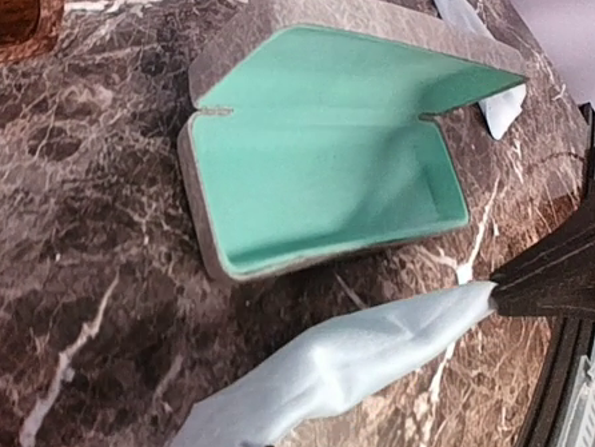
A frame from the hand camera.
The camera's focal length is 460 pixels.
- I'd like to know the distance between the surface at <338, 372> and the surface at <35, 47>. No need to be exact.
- 159 millimetres
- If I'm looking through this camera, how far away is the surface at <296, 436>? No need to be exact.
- 171 millimetres
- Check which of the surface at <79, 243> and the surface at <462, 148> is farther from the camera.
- the surface at <462, 148>
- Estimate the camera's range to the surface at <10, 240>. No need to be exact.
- 130 millimetres
